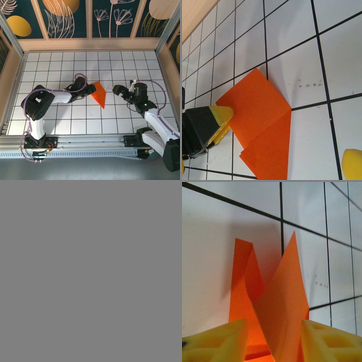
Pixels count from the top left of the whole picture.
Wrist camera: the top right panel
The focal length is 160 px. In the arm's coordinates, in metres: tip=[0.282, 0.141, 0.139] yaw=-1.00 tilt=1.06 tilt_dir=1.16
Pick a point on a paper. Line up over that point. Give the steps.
Paper: at (262, 122)
Going straight down, the gripper lands at: (343, 157)
Error right in the picture ≈ -0.107 m
Error up in the picture ≈ 0.055 m
Picture right, in the arm's axes = (cos(yaw), sin(yaw)) = (cos(-1.00), sin(-1.00)) = (0.540, -0.841)
Picture up, in the arm's axes = (-sin(yaw), cos(yaw)) = (0.841, 0.540)
Move = error right × picture right + error up × picture up = -0.107 × (0.540, -0.841) + 0.055 × (0.841, 0.540) = (-0.012, 0.120) m
Target = tip + move = (0.282, 0.141) + (-0.012, 0.120) = (0.270, 0.261) m
Distance to move = √((-0.012)² + 0.120²) = 0.121 m
Already lined up (within 0.02 m)? 0.121 ≥ 0.02, so no
